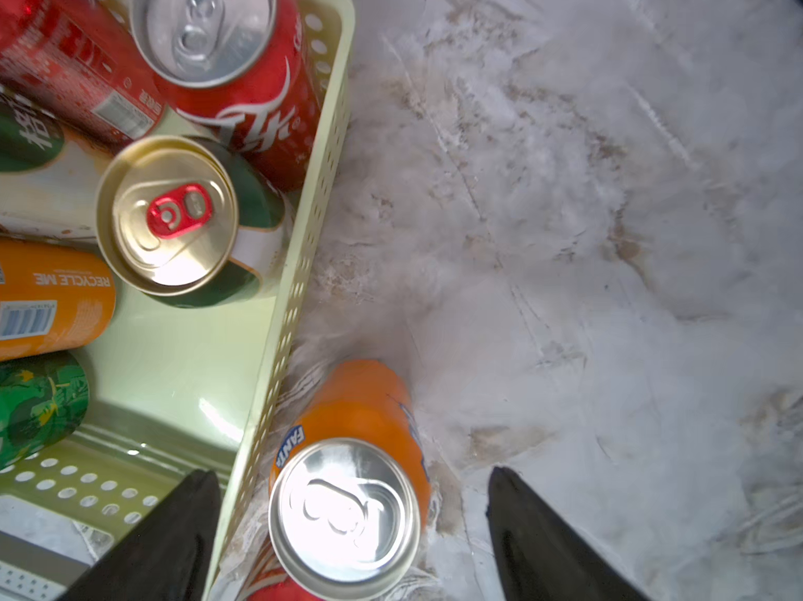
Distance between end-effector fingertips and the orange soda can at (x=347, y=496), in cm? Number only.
3.6
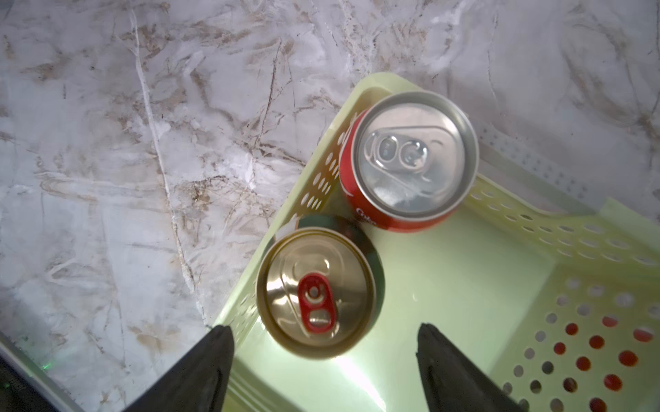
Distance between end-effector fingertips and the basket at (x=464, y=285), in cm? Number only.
16.1
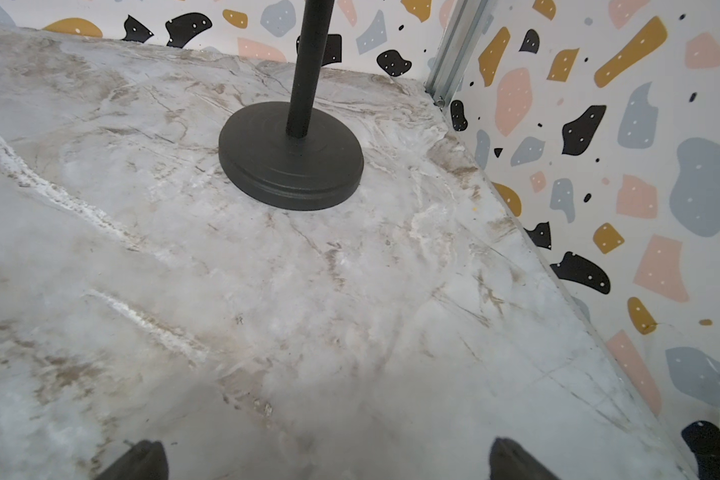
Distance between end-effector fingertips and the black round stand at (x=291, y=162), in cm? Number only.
18.8
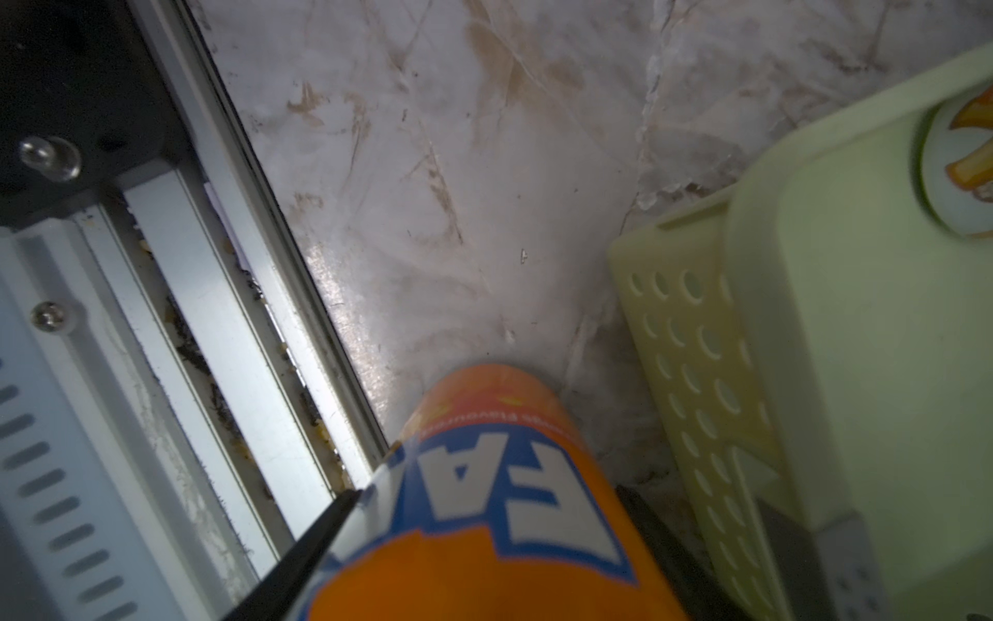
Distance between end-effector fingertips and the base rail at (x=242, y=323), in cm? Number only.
11.4
